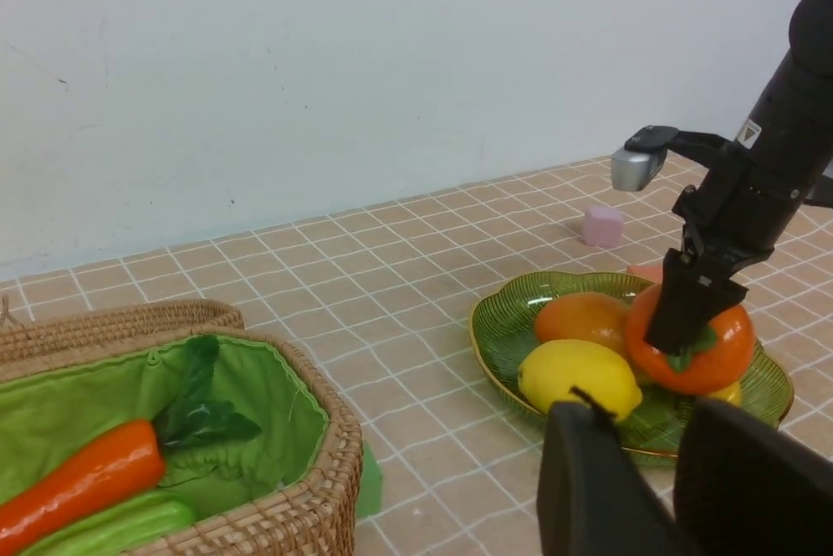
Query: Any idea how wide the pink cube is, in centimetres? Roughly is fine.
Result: 5
